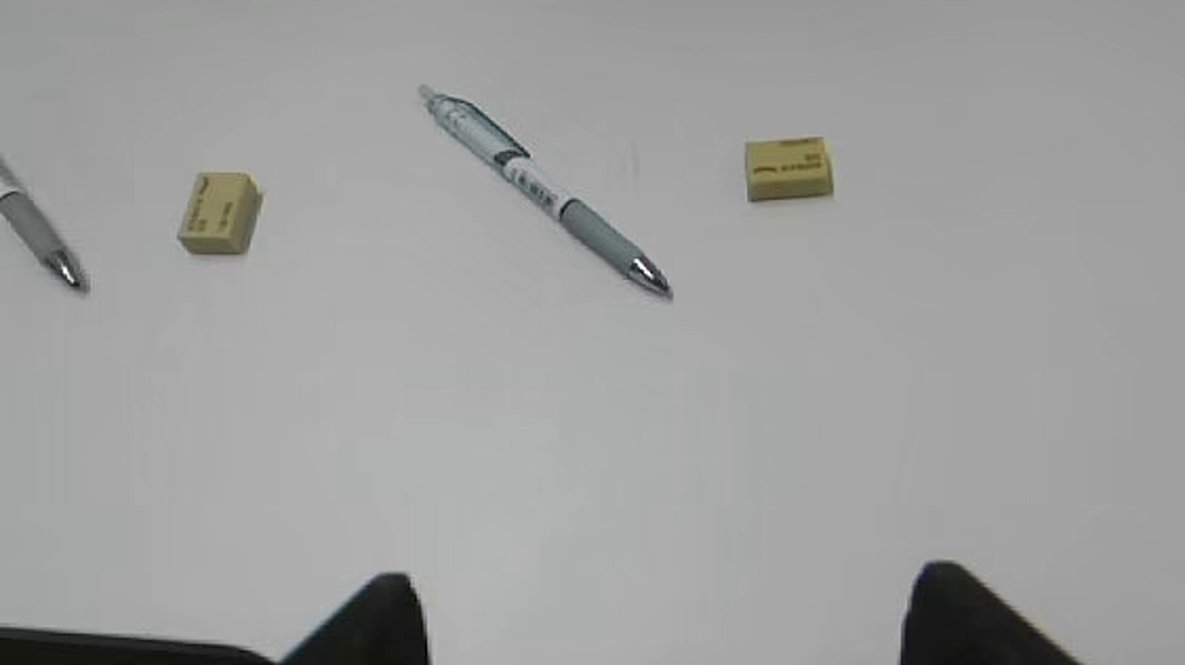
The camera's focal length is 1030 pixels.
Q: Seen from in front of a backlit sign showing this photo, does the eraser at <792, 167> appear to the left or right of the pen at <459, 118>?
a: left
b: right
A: b
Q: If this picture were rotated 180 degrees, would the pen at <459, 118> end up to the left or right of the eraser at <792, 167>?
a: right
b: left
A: a
